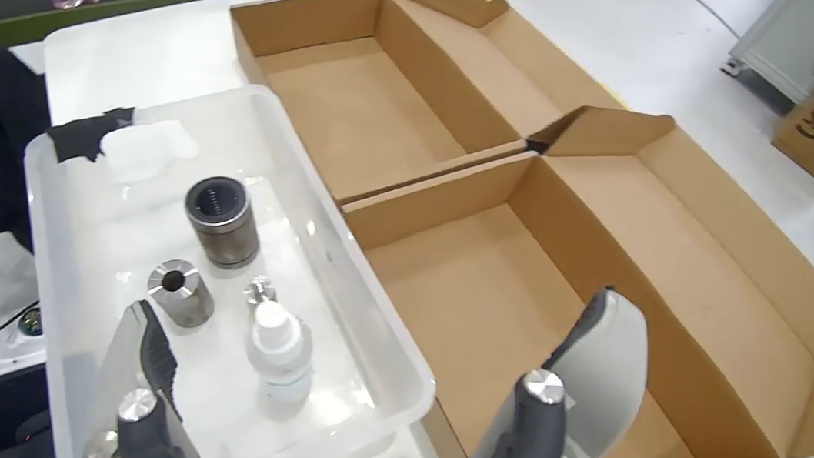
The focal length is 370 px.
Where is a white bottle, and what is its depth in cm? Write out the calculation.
Location: (278, 342)
Edges: (247, 351), (311, 351)
Size in the image = 311 - 247 = 64 px
Actual size ≈ 3.7 cm
Depth = focal length × actual size / size in the image = 370 × 3.7 / 64 = 21.4 cm
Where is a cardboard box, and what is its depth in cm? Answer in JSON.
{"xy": [490, 259], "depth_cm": 36.7}
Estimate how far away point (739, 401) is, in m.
0.25
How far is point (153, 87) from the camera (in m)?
0.45
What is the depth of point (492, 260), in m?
0.37
